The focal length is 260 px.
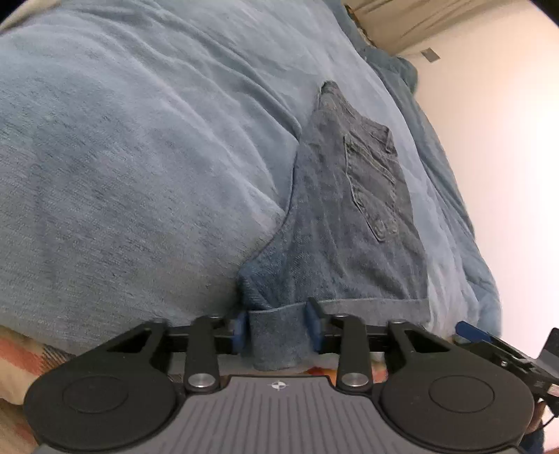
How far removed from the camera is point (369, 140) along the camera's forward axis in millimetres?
344

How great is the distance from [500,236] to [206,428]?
49.20 inches

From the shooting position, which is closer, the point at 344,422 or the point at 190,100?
the point at 344,422

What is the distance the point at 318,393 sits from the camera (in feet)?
0.197

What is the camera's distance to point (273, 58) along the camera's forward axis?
0.315 meters

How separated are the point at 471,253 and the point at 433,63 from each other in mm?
1240

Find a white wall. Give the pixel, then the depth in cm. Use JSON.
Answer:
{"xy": [489, 140], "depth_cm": 91.1}

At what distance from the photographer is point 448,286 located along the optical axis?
0.440 metres

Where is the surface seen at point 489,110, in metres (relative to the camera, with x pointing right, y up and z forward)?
(1.080, 0.659, 0.906)

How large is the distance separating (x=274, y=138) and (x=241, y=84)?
7.7cm

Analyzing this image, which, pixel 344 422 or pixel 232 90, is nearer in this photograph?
pixel 344 422

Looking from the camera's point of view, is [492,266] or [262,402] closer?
[262,402]

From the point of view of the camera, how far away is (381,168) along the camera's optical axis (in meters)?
0.341

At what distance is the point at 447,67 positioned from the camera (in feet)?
3.590

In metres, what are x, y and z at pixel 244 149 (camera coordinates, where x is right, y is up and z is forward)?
(-0.032, 0.076, 0.217)

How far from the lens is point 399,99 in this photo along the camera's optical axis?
1060 millimetres

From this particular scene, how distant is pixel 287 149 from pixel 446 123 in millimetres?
1318

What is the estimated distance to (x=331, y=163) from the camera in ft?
0.879

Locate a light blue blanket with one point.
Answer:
(140, 140)
